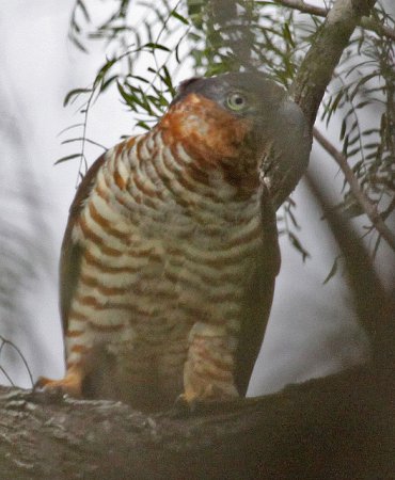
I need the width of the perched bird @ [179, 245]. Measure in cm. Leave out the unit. 17.8
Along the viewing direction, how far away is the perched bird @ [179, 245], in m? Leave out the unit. 1.004
